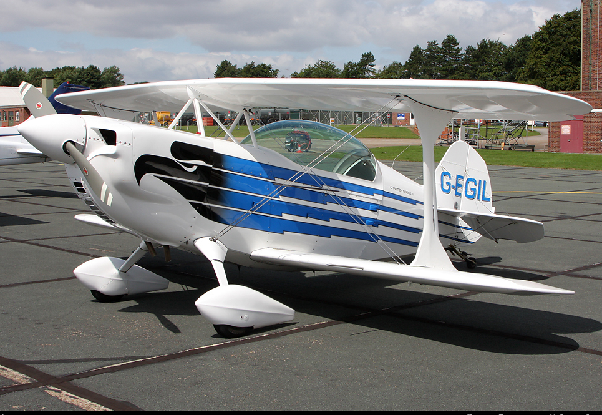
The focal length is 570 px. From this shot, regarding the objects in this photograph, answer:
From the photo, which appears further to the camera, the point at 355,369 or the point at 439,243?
the point at 439,243

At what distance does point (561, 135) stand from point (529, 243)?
1205 inches

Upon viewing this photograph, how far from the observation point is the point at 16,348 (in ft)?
15.3

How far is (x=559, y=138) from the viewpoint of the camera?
37.6 metres

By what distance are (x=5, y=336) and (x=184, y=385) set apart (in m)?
2.02

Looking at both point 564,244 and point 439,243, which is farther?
point 564,244

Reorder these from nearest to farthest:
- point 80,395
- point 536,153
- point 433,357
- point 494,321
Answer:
point 80,395 → point 433,357 → point 494,321 → point 536,153

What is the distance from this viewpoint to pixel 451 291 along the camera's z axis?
6934mm

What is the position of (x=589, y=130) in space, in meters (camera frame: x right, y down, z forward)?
(18.29, -4.91, 36.06)

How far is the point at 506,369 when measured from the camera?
4418 millimetres

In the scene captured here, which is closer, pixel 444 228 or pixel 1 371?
pixel 1 371

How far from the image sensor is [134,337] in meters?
5.03

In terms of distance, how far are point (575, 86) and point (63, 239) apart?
2969 inches

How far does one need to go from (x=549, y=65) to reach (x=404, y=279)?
275ft

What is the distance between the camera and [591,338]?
16.9 ft

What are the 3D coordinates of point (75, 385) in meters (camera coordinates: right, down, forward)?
(-1.57, 1.23, 3.93)

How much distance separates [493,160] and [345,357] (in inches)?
1114

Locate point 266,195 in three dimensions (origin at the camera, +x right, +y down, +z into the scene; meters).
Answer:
(-0.36, -0.12, 5.86)

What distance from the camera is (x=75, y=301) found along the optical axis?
614cm

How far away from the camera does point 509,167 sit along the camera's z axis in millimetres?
27381

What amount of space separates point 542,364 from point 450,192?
140 inches

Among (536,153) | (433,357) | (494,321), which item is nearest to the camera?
(433,357)

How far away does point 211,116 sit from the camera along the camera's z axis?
619cm
